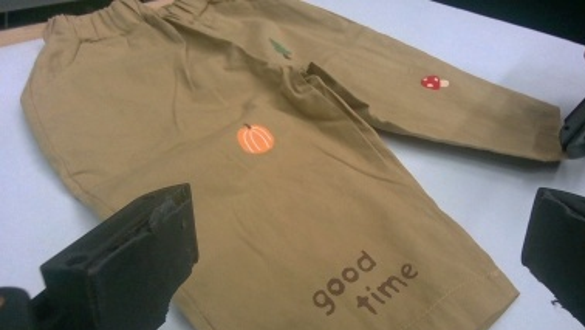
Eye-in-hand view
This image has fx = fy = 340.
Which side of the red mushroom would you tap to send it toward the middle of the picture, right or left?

Right

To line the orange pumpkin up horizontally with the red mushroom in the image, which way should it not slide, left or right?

Left

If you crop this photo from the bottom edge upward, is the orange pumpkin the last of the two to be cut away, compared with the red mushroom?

No

